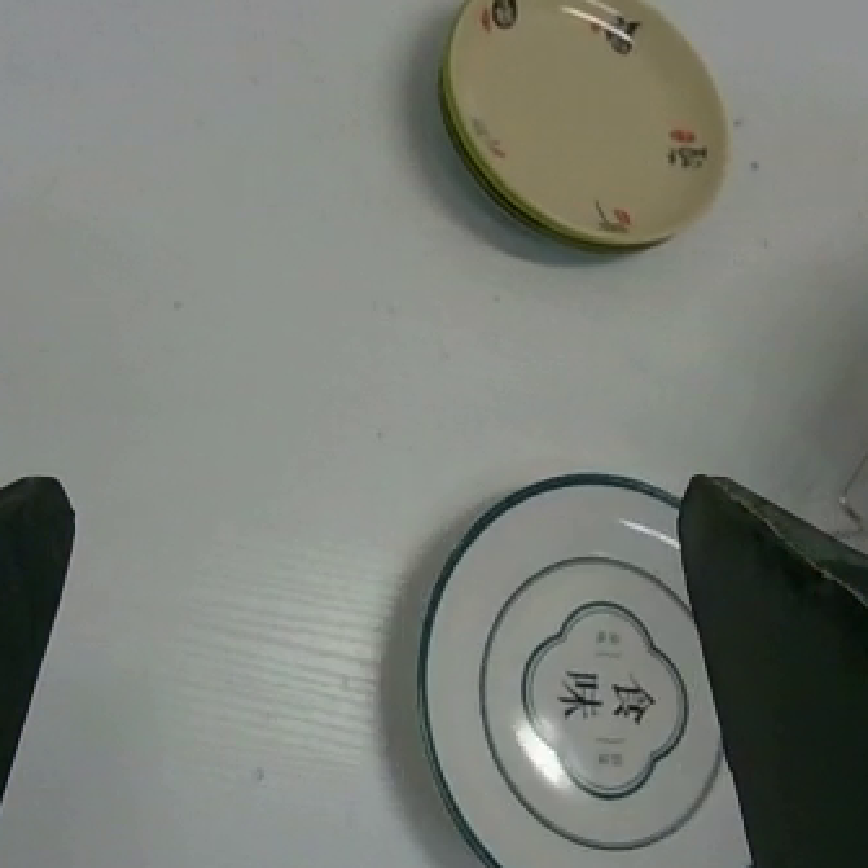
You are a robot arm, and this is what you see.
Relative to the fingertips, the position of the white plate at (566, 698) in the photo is lower.
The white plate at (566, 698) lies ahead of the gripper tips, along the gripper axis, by 8.2 cm.
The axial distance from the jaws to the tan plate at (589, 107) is 33.1 cm.
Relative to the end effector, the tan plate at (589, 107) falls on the right.
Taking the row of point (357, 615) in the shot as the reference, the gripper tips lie above it.
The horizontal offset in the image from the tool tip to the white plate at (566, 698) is 7.0 cm right.
